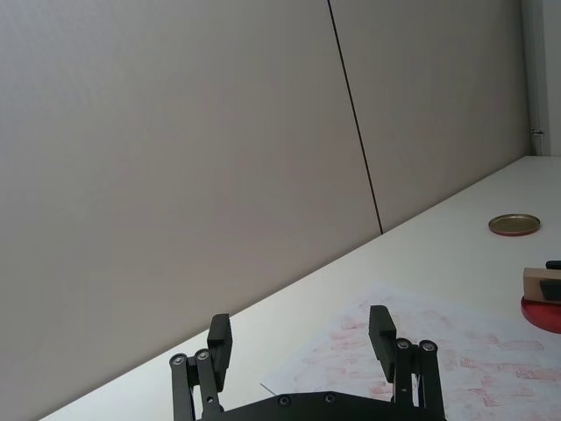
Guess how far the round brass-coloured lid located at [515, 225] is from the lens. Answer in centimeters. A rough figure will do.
54
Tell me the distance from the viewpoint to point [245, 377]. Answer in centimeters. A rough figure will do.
40
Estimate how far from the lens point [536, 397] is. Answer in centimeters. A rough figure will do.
29
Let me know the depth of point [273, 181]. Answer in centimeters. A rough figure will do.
53
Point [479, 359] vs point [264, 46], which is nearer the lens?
point [479, 359]
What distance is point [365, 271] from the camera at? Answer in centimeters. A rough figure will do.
54
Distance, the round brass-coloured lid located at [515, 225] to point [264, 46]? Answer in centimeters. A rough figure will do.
47
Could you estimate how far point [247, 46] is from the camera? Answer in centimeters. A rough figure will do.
48
